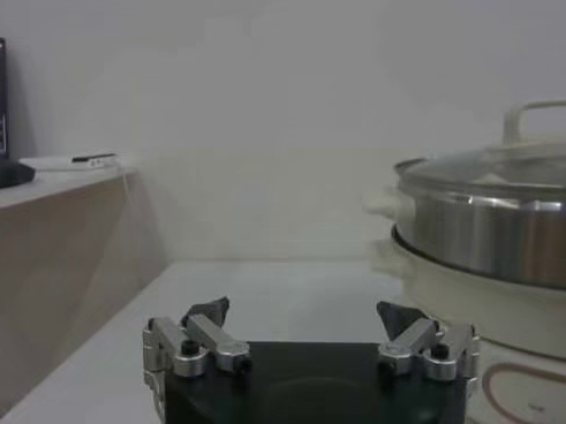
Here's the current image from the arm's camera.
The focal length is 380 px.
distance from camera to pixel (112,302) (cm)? The depth is 85.1 centimetres.
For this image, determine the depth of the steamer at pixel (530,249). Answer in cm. 26.7 centimetres.
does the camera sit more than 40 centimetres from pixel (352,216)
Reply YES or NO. YES
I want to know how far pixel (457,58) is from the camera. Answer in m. It's roughly 0.665 metres from the lens.
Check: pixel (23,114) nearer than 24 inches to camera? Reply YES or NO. NO
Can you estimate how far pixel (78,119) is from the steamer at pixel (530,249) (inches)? Estimated: 31.9 inches.
